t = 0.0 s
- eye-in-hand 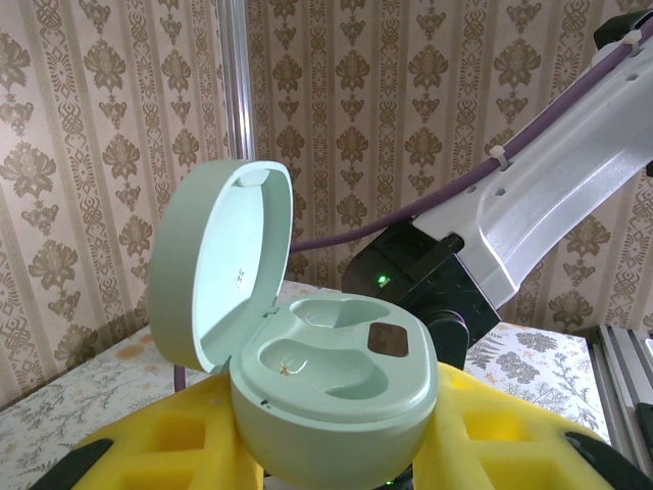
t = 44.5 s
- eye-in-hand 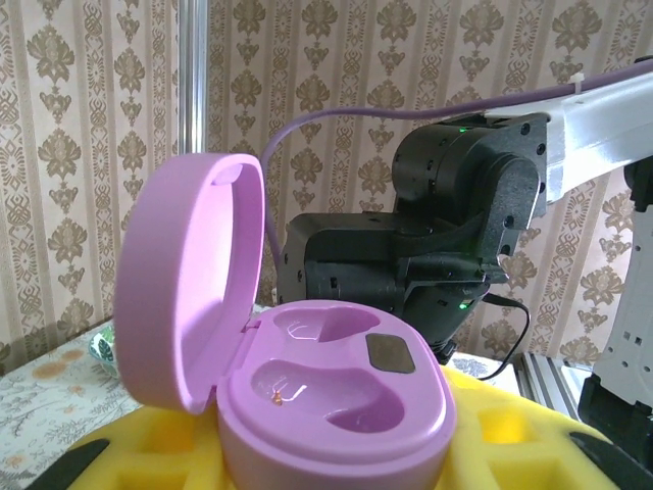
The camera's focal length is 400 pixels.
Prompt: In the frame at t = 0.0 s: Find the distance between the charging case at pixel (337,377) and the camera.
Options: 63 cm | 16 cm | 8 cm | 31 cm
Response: 8 cm

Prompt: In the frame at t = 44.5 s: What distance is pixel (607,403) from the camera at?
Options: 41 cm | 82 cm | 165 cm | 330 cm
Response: 41 cm

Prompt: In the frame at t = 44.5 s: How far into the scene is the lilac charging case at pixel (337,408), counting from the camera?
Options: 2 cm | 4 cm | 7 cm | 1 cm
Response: 7 cm

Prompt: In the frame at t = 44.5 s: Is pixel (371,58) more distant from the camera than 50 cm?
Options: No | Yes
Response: Yes

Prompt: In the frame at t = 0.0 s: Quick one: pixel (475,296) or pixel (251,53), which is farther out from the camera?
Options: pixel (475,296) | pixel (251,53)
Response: pixel (251,53)

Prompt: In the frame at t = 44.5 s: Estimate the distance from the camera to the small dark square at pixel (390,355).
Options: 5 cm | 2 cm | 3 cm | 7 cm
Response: 7 cm

